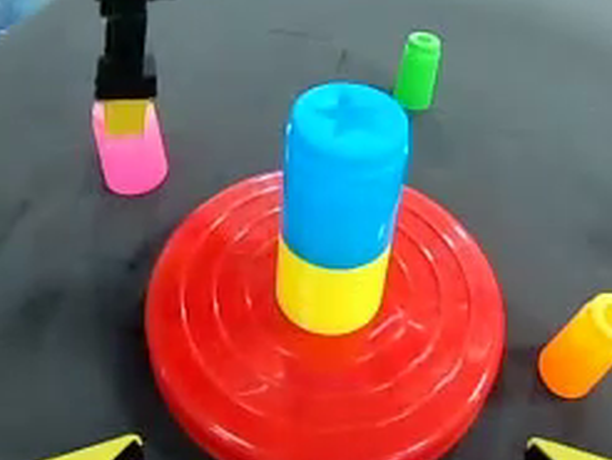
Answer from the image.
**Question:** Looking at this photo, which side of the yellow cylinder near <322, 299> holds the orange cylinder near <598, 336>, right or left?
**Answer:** right

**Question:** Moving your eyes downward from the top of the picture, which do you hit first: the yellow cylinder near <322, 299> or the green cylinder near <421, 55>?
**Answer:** the green cylinder

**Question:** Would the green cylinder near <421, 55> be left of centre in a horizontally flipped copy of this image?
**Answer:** yes

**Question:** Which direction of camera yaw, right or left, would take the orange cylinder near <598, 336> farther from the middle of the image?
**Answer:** left

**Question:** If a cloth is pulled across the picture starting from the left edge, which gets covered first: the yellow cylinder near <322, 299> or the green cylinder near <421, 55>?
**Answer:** the yellow cylinder

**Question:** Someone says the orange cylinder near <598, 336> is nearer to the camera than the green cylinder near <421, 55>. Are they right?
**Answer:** yes

